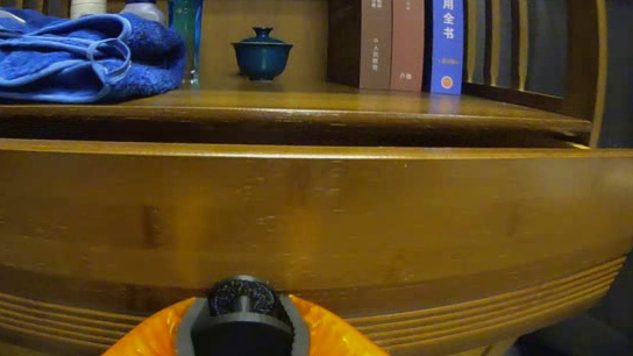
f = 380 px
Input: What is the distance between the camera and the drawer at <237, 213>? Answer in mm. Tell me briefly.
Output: Roughly 139 mm.
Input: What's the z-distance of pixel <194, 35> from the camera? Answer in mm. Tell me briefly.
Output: It's 367 mm away.
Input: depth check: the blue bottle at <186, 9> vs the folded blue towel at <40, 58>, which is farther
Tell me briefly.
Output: The blue bottle is further.
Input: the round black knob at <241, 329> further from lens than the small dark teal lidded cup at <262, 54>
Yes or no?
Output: No
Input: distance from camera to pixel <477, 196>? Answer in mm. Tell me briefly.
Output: 157 mm or so.
